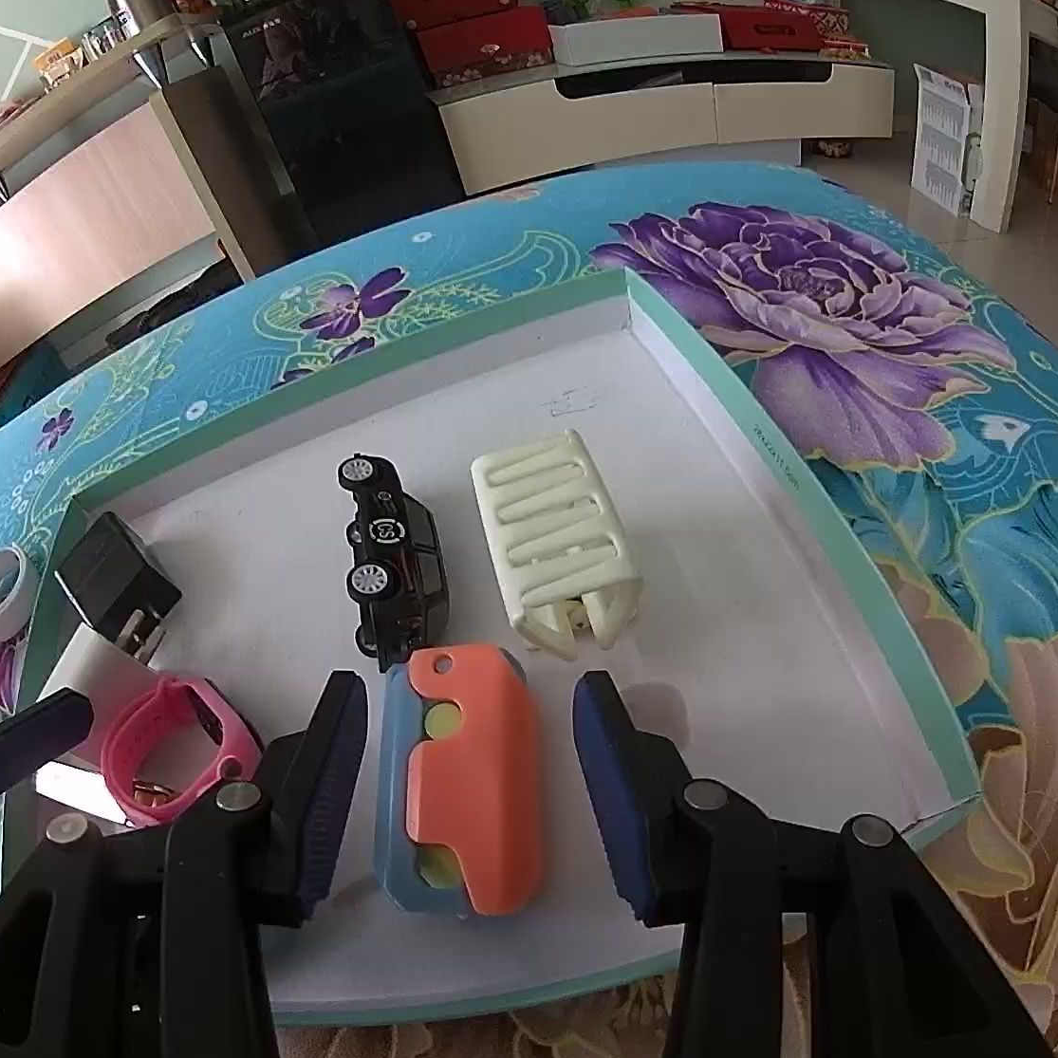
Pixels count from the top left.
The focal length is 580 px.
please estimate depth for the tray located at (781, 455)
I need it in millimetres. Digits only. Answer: 154
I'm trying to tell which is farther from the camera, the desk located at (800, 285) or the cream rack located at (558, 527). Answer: desk
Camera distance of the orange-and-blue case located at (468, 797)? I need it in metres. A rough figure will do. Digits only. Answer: 0.13
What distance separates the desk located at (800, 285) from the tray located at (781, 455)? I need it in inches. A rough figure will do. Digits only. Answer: 6
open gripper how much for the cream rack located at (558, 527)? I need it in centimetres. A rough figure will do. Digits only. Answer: 3
